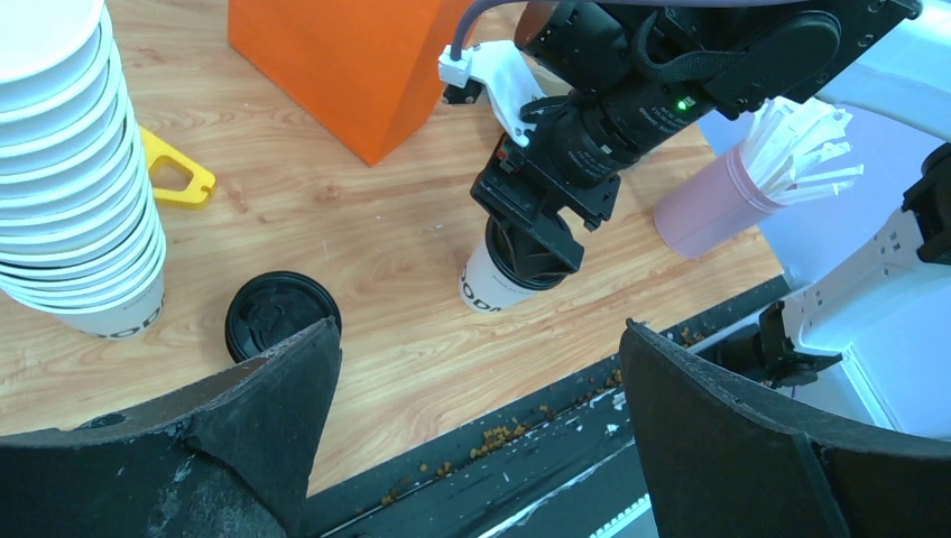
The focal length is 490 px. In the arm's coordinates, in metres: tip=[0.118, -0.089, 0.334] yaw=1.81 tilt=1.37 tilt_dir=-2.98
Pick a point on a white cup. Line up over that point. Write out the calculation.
White cup: at (30, 156)
Going straight down, the gripper lands at: (329, 448)
Offset right in the picture ≈ -0.151 m
Offset up in the picture ≈ 0.060 m
Picture right, in the arm's axes = (cos(yaw), sin(yaw)) = (cos(1.81), sin(1.81)) = (-0.237, 0.972)
Picture up, in the arm's axes = (-sin(yaw), cos(yaw)) = (-0.972, -0.237)
Move = offset right × picture right + offset up × picture up = -0.151 × (-0.237, 0.972) + 0.060 × (-0.972, -0.237) = (-0.023, -0.161) m
Goal = tip + move = (0.118, -0.089) + (-0.023, -0.161) = (0.095, -0.250) m
Length of the move = √((-0.023)² + (-0.161)²) = 0.163 m
Lined up before moving (within 0.02 m)? 0.163 ≥ 0.02, so no
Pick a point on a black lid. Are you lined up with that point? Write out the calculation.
Black lid: at (282, 302)
Going straight down, the gripper lands at: (329, 448)
Offset right in the picture ≈ -0.062 m
Offset up in the picture ≈ 0.111 m
Picture right, in the arm's axes = (cos(yaw), sin(yaw)) = (cos(1.81), sin(1.81)) = (-0.237, 0.972)
Picture up, in the arm's axes = (-sin(yaw), cos(yaw)) = (-0.972, -0.237)
Move = offset right × picture right + offset up × picture up = -0.062 × (-0.237, 0.972) + 0.111 × (-0.972, -0.237) = (-0.093, -0.087) m
Goal = tip + move = (0.118, -0.089) + (-0.093, -0.087) = (0.025, -0.176) m
Length of the move = √((-0.093)² + (-0.087)²) = 0.127 m
Lined up (within 0.02 m)? 0.127 ≥ 0.02, so no
